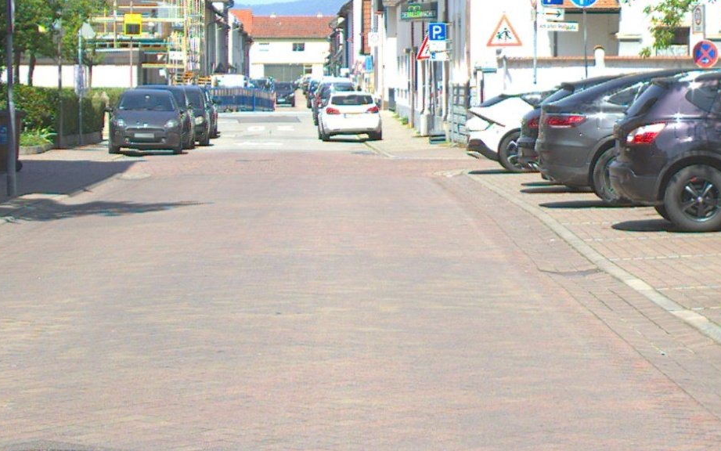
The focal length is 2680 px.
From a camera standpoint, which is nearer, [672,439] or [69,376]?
[672,439]

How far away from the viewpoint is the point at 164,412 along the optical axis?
503 inches

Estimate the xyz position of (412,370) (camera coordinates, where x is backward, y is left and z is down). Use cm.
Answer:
(-1443, -28, 77)

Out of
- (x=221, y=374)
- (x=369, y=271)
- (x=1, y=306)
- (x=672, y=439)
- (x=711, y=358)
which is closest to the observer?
(x=672, y=439)

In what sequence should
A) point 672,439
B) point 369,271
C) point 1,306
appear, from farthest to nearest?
point 369,271, point 1,306, point 672,439

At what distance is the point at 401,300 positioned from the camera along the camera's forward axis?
1912 centimetres

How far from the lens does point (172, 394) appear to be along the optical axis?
43.9 ft

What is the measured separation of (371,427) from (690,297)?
8.03 metres

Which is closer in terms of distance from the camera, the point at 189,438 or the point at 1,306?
the point at 189,438

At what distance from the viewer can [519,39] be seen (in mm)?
58048

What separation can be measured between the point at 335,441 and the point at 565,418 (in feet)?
4.64

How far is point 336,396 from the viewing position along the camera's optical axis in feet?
43.6

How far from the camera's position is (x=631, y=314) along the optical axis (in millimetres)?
18707

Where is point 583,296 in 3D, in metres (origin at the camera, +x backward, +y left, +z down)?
(-20.01, -1.66, 0.53)

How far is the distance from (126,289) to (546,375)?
656 cm

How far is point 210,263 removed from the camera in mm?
23071

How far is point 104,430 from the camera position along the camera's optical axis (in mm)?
12079

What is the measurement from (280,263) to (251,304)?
175 inches

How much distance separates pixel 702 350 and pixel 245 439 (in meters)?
4.89

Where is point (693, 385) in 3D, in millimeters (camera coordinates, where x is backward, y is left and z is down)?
(-13862, -1724, 821)

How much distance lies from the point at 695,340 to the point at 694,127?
1016cm

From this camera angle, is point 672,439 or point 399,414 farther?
point 399,414

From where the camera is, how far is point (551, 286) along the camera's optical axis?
21243 mm
